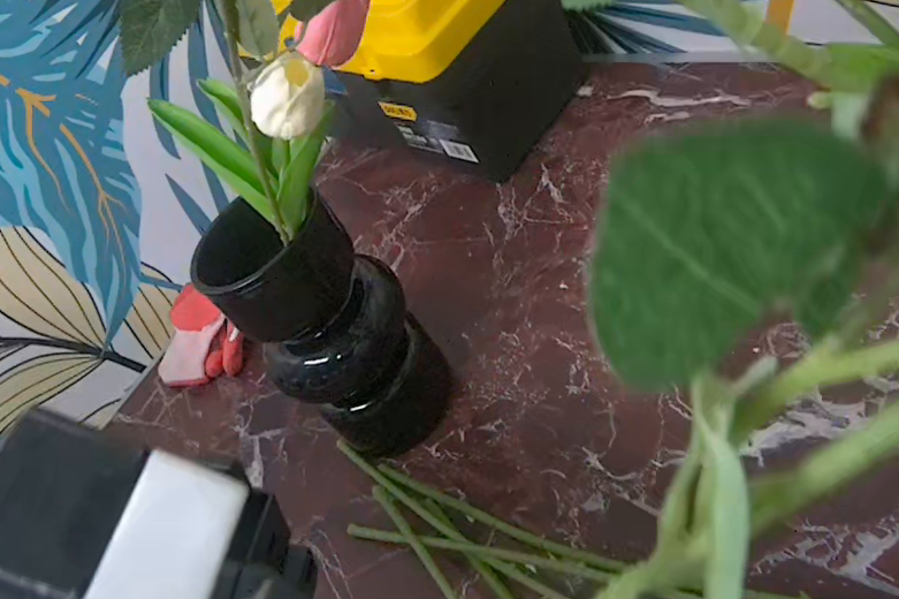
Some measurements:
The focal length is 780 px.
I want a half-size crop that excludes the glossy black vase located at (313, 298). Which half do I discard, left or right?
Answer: left
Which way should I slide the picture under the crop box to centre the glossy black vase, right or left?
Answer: right
